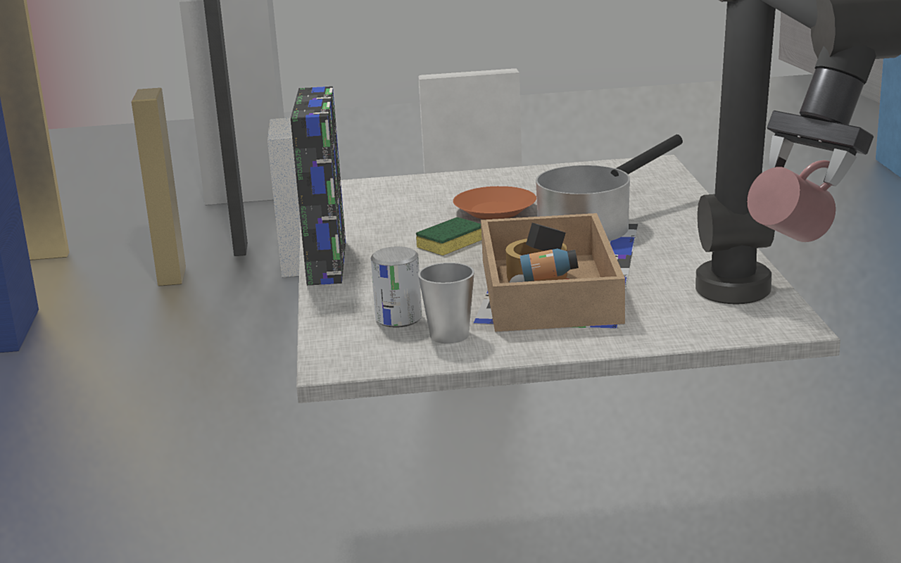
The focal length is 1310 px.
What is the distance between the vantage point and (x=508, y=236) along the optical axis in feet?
7.416

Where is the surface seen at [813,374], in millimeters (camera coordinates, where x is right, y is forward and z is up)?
(1004, 3637, -258)

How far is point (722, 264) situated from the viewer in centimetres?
207.0

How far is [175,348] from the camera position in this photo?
13.131ft

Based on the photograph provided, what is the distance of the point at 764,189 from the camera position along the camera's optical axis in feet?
5.681

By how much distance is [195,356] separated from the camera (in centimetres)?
394.4

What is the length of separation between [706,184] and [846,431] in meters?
2.021

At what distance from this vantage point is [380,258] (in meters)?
2.018

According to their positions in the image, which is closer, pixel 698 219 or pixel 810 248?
pixel 698 219

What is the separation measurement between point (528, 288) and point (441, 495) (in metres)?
1.274

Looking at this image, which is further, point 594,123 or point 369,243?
point 594,123

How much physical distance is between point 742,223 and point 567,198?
37.8 cm

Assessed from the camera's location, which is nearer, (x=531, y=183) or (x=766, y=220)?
(x=766, y=220)

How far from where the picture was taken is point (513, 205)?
2543mm

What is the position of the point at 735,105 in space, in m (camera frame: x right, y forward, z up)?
(0.422, 1.947, 0.260)

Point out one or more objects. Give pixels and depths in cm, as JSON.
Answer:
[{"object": "mug", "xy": [792, 203], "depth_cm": 169.4}, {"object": "plate", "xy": [494, 201], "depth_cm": 256.8}]

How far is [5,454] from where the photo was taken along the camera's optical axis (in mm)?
3440

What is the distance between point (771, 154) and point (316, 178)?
75.2cm
